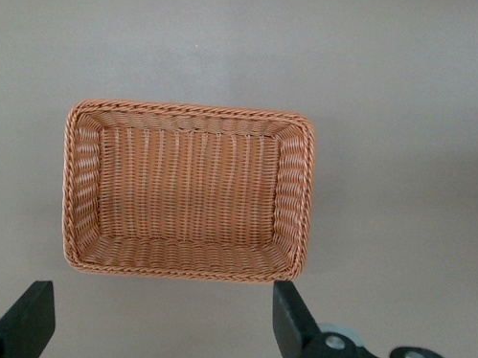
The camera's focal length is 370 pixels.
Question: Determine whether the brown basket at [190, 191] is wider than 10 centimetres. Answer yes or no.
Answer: yes

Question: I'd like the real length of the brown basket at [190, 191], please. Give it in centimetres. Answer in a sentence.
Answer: The object referred to as the brown basket at [190, 191] is roughly 33.8 centimetres long.

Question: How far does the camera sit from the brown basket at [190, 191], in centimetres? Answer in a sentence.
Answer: Looking through the camera, the brown basket at [190, 191] is about 56.7 centimetres away.

